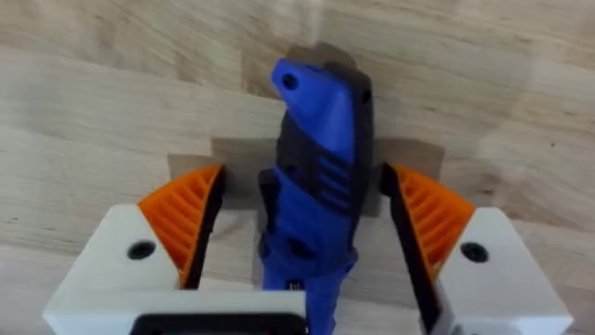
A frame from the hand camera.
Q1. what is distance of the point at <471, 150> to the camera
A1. 0.197 meters.

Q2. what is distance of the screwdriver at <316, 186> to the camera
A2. 0.175 meters.

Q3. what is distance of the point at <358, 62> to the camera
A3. 0.176 meters.

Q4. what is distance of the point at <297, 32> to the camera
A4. 0.171 meters.

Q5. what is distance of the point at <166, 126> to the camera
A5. 0.195 meters.

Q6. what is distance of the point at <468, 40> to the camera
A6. 0.170 meters.

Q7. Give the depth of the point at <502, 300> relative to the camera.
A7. 0.100 meters.

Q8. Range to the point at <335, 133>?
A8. 0.182 meters.

